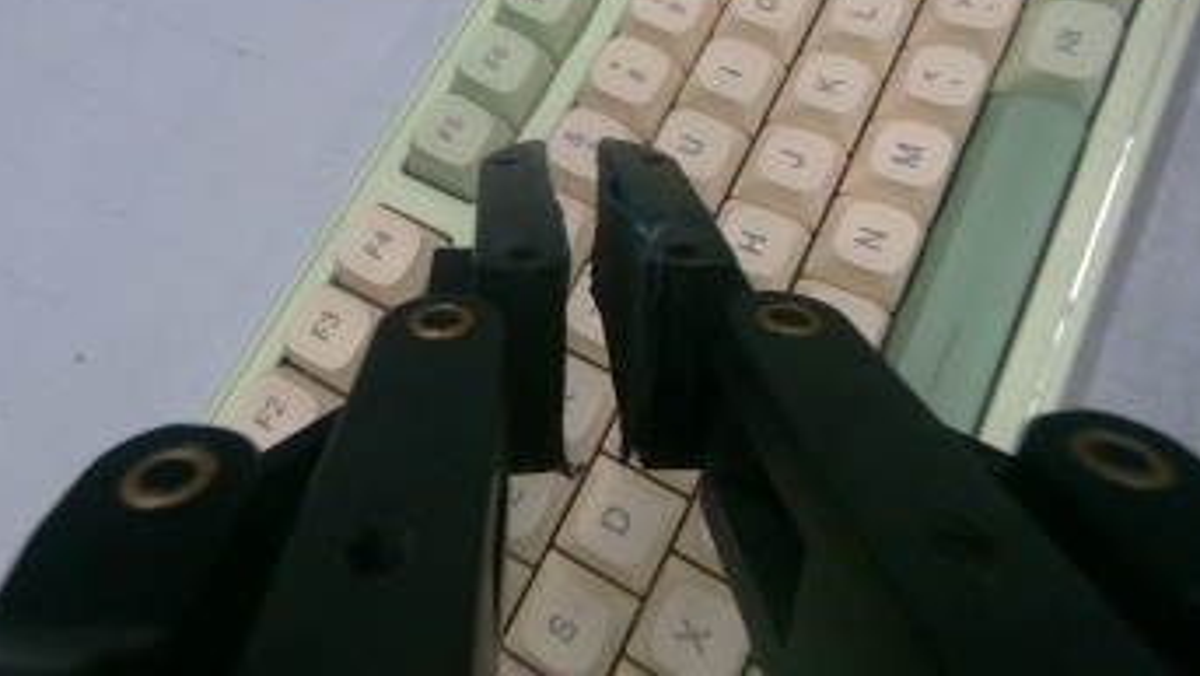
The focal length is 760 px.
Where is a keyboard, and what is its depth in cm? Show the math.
Pixel: (872, 19)
Edges: (473, 5), (1070, 371)
Size in pixels = sqrt((1070 - 473)^2 + (371 - 5)^2) = 700 px
Real size ≈ 13.9 cm
Depth = focal length * real size / size in pixels = 760 * 13.9 / 700 = 15.1 cm
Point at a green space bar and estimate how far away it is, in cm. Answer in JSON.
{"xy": [991, 229], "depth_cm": 13.6}
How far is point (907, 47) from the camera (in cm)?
15.6
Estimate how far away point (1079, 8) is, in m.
0.148
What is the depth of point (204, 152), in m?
0.220
